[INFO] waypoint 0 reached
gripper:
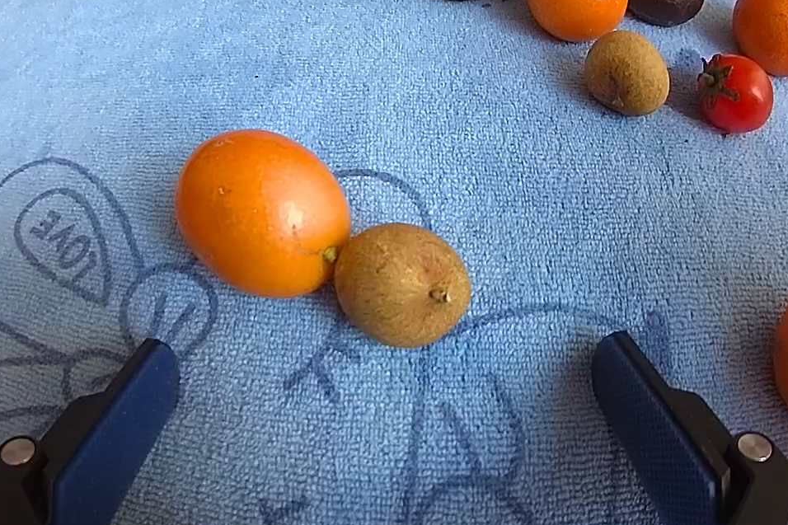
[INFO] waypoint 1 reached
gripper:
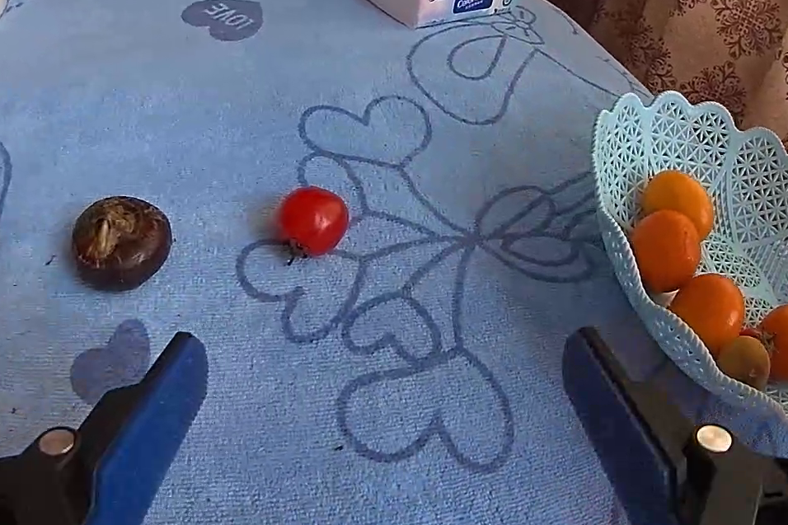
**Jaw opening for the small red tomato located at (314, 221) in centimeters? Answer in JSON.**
{"estimate_cm": 2.9}

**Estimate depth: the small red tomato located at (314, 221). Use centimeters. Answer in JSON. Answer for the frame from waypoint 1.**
{"estimate_cm": 19.6}

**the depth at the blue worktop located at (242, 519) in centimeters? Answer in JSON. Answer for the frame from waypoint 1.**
{"estimate_cm": 12.6}

